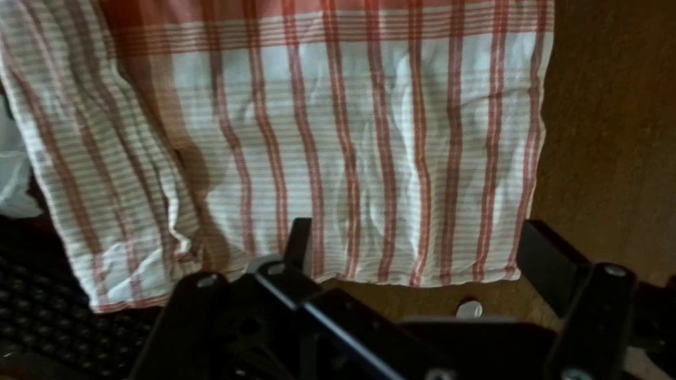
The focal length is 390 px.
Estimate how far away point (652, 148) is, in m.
0.325
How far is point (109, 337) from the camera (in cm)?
36.5
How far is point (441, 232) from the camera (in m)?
0.305
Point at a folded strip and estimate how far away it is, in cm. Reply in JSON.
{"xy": [100, 174], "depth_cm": 30.0}
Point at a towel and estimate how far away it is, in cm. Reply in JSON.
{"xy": [359, 142], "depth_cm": 29.4}
